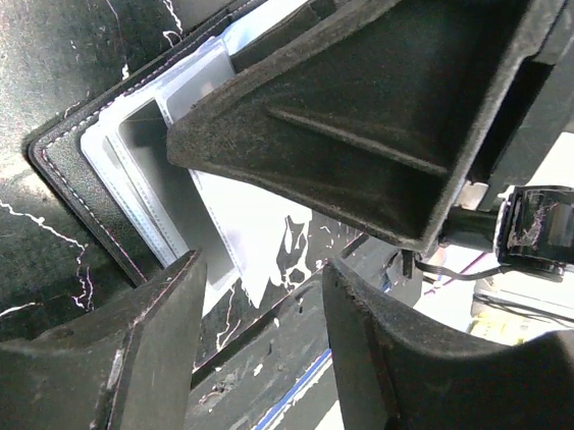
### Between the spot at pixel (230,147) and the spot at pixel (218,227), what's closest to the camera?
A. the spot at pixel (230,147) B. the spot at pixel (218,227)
A. the spot at pixel (230,147)

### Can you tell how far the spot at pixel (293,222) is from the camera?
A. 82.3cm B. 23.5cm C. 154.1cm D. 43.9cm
B. 23.5cm

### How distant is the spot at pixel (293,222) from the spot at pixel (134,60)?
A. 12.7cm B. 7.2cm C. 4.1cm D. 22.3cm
A. 12.7cm

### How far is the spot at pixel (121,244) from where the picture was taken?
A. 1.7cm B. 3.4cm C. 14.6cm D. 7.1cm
C. 14.6cm

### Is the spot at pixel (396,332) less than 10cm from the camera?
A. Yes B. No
A. Yes

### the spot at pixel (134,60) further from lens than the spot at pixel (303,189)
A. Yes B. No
A. Yes

